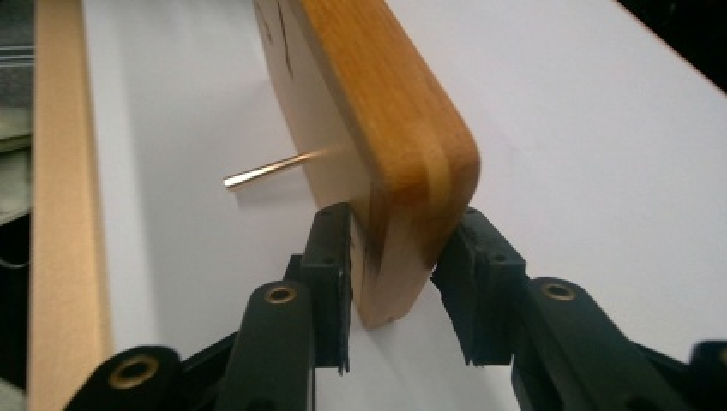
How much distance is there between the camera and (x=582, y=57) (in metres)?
0.337

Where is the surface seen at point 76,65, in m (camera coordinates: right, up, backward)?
(-0.171, 0.083, -0.221)

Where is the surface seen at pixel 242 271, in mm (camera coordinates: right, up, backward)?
(-55, -30, -171)

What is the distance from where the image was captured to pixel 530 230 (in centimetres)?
22.0

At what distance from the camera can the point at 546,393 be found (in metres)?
0.064

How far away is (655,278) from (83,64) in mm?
367

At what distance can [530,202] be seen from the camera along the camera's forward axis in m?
0.231

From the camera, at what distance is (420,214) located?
0.071 m

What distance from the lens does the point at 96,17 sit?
231 millimetres

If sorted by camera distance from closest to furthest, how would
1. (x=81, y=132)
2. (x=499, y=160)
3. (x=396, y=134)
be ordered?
(x=396, y=134) < (x=81, y=132) < (x=499, y=160)

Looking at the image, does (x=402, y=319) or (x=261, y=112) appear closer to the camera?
(x=402, y=319)

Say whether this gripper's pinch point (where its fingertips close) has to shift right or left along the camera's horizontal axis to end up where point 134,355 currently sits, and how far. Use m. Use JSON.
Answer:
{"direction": "left", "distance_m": 0.045}

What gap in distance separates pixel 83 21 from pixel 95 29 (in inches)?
0.74

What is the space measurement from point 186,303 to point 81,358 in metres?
0.041

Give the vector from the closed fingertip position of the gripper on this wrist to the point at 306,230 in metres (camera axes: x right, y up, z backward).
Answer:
(-0.037, -0.006, -0.076)

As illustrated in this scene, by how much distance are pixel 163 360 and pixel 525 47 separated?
359mm

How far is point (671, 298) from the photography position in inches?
8.53

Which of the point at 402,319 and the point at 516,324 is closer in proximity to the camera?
the point at 516,324

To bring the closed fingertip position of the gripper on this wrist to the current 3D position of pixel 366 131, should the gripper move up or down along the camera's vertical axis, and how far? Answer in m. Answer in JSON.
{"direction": "up", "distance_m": 0.020}

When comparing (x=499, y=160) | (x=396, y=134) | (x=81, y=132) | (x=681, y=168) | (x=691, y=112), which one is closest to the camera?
(x=396, y=134)

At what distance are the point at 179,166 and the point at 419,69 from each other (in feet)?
0.523

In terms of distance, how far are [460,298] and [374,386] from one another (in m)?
0.094

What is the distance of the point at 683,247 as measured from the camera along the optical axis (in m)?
0.240

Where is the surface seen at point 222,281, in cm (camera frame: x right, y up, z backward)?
(-6.3, -3.4, -16.7)

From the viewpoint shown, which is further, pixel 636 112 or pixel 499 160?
pixel 636 112

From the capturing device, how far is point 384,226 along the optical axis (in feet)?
0.238

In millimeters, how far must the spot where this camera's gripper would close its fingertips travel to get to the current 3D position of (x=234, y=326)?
90
